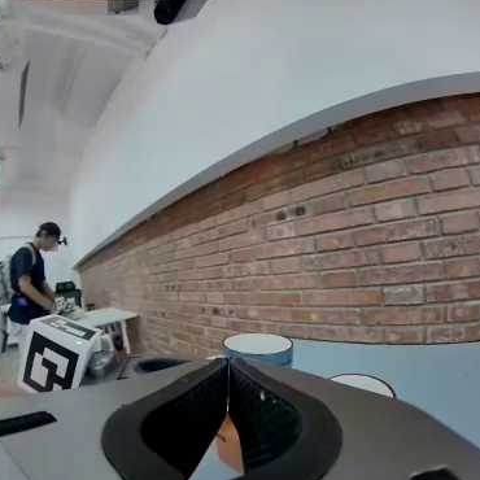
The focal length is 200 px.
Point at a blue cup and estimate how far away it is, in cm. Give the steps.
Location: (256, 349)
Endpoints: (223, 343), (293, 352)
Span in pixels = √((293 - 223)² + (352 - 343)²) = 71 px
True span ≈ 7.3 cm
Distance from the camera = focal length · true span / span in pixels = 200 · 7.3 / 71 = 20.6 cm
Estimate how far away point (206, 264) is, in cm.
91.5
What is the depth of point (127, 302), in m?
1.647
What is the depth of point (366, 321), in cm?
49.6
